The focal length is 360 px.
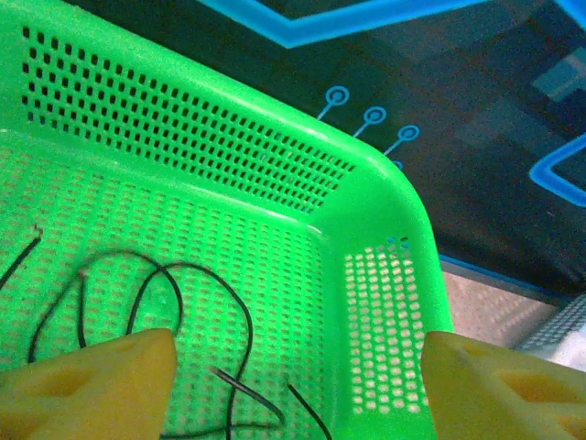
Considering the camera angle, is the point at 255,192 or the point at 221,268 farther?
the point at 255,192

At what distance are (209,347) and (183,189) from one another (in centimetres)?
12.8

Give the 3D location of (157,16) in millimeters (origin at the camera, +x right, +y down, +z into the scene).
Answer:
(-83, -125, 217)

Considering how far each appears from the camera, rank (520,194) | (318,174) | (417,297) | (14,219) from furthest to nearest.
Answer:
(520,194) → (318,174) → (417,297) → (14,219)

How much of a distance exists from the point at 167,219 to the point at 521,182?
1.113 ft

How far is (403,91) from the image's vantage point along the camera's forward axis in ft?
0.865

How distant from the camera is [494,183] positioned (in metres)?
0.355

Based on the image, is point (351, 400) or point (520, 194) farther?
point (520, 194)

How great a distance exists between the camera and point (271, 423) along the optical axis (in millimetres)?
252

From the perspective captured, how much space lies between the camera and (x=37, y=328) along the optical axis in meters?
0.208

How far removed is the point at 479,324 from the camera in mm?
432

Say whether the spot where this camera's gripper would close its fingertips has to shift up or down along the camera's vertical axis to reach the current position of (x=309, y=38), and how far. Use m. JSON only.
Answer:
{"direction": "up", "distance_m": 0.151}

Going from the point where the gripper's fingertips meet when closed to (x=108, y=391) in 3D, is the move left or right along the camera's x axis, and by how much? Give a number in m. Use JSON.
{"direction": "left", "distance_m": 0.035}

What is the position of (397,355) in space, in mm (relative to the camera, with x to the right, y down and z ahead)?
(79, 102, 266)

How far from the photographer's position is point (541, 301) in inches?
21.70

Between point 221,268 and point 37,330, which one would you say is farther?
point 221,268

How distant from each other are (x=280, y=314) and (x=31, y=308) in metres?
0.172

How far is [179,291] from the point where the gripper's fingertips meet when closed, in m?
0.186

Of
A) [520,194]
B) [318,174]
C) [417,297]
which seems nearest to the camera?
[417,297]

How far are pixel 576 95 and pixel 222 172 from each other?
0.913 feet

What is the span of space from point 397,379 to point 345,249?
122mm

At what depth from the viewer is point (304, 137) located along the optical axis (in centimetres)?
27.7

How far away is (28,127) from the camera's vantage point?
249mm

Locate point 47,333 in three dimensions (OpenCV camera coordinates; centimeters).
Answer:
(-14.7, 6.8, 21.0)

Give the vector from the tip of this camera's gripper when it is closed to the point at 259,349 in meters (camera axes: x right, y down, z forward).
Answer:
(-0.027, 0.066, 0.181)

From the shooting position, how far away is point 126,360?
0.073 meters

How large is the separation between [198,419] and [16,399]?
19.6 cm
